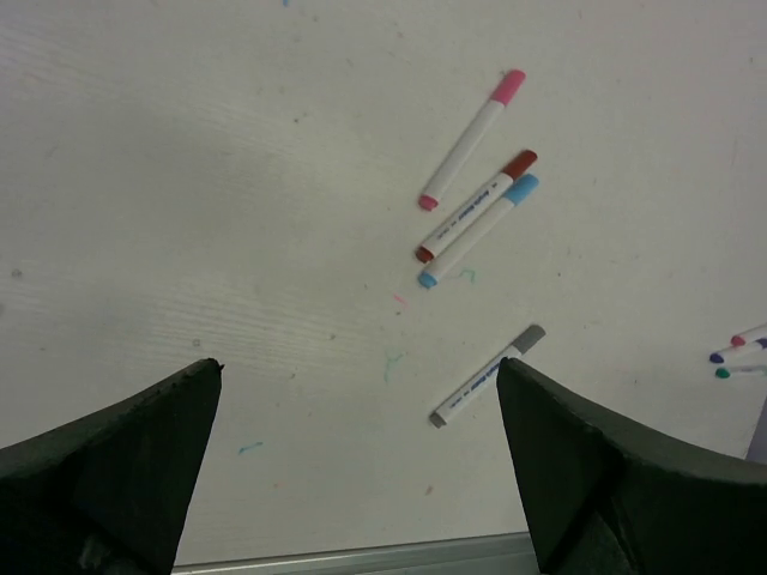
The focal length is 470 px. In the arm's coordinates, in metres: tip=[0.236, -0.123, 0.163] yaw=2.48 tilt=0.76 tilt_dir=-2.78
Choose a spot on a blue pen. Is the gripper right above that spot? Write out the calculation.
Blue pen: at (525, 185)
Where the gripper would land: (260, 282)
Gap right in the image: about 0.201 m
Gap up in the image: about 0.060 m
Image right, in the arm's axes = (cos(yaw), sin(yaw)) = (cos(2.48), sin(2.48)) = (-0.789, 0.614)
Image up, in the arm's axes = (-sin(yaw), cos(yaw)) = (-0.614, -0.789)
Move = gap right * image right + gap up * image up = 0.201 * (-0.789, 0.614) + 0.060 * (-0.614, -0.789) = (-0.195, 0.076) m
Goal = tip + move = (0.236, -0.123) + (-0.195, 0.076) = (0.041, -0.047) m
Length of the move = sqrt((-0.195)^2 + 0.076^2) = 0.209 m
Lined up (within 0.02 m)? 0.209 >= 0.02, so no
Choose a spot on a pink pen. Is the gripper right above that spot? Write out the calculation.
Pink pen: at (509, 84)
Where the gripper would land: (260, 282)
Gap right in the image: about 0.178 m
Gap up in the image: about 0.129 m
Image right, in the arm's axes = (cos(yaw), sin(yaw)) = (cos(2.48), sin(2.48)) = (-0.789, 0.614)
Image up, in the arm's axes = (-sin(yaw), cos(yaw)) = (-0.614, -0.789)
Move = gap right * image right + gap up * image up = 0.178 * (-0.789, 0.614) + 0.129 * (-0.614, -0.789) = (-0.220, 0.008) m
Goal = tip + move = (0.236, -0.123) + (-0.220, 0.008) = (0.016, -0.115) m
Length of the move = sqrt((-0.220)^2 + 0.008^2) = 0.220 m
Lined up (within 0.02 m)? 0.220 >= 0.02, so no
